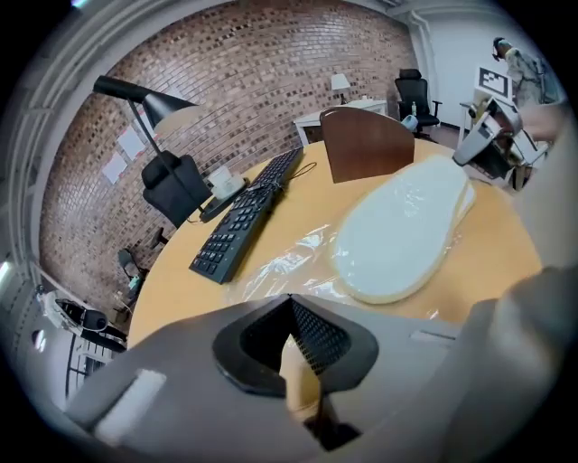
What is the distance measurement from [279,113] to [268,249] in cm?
158.9

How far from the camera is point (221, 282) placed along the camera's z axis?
167mm

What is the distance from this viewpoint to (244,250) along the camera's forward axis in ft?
0.676

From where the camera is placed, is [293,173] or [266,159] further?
[266,159]

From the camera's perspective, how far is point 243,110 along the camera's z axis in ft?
3.447

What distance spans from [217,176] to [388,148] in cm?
44.0

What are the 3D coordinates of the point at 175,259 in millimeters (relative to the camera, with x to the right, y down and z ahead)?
(-318, 88, 318)

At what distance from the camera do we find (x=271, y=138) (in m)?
1.316

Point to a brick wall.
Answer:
[270, 64]

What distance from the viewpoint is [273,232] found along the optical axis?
0.229 meters

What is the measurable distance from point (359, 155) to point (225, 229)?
282mm

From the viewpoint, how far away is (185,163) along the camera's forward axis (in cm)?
90.0

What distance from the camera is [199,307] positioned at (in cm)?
18.1

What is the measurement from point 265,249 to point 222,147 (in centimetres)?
143.5

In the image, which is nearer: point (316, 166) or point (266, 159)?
point (316, 166)

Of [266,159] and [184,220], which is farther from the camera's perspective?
[266,159]

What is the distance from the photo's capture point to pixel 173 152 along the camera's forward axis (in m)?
0.995

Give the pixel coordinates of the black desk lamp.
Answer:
(135, 91)

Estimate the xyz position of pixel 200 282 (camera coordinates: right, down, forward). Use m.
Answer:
(-0.161, 0.099, 0.218)
